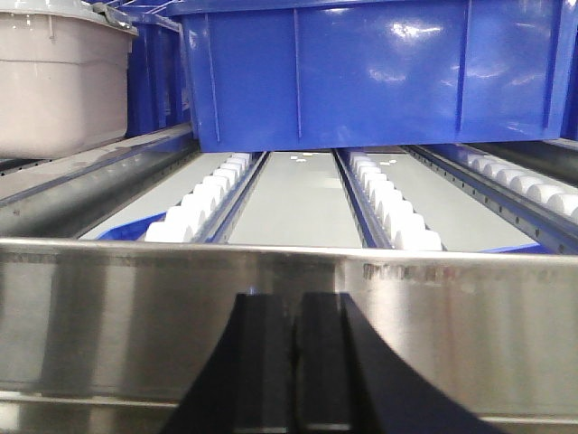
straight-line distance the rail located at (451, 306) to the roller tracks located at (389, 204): 7 inches
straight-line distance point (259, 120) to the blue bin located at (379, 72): 6 inches
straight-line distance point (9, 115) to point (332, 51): 13 inches
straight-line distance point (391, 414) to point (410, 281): 4 inches
